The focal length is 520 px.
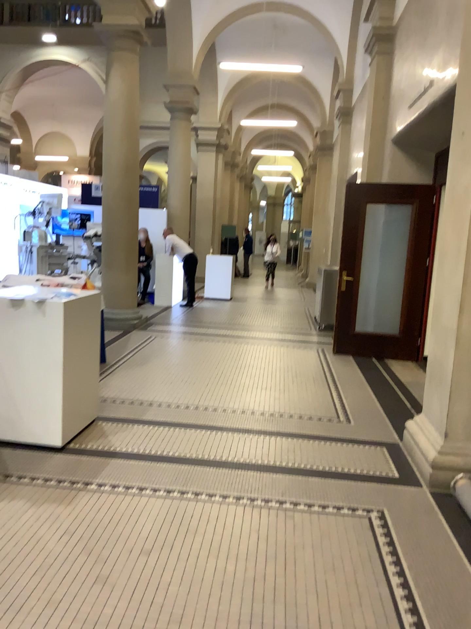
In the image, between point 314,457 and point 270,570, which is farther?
point 314,457

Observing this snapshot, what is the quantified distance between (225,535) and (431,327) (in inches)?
80.9

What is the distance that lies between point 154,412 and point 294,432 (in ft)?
3.72

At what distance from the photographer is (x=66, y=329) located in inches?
135

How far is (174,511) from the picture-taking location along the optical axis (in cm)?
275

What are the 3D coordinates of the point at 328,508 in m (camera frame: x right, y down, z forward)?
(0.52, 1.10, 2.86)

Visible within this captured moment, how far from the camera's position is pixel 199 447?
3576 mm

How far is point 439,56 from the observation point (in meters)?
4.29

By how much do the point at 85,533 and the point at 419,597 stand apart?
1.53 m

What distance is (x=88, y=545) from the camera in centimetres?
242

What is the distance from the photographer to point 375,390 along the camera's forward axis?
15.8 ft

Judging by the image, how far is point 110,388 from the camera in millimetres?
4742

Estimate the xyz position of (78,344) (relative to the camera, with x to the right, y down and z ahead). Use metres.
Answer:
(-1.09, 0.25, 3.65)

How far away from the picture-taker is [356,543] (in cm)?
255

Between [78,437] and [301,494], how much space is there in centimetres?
162

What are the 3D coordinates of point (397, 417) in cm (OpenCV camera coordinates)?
(130, 88, 416)

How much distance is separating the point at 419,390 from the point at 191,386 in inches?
82.8

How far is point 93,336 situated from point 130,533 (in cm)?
170

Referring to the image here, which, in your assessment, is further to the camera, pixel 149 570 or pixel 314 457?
pixel 314 457

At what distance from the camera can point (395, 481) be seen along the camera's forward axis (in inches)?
126
